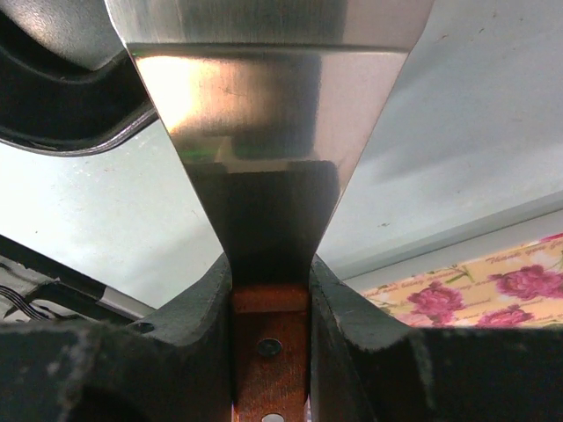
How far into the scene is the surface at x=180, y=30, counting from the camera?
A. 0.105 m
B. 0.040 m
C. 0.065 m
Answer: C
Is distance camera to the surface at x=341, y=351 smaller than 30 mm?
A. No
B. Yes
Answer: A
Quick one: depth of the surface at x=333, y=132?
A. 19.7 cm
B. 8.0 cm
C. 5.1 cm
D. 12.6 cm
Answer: B
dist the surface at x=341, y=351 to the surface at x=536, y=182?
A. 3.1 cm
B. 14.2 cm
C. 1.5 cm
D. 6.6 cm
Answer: B
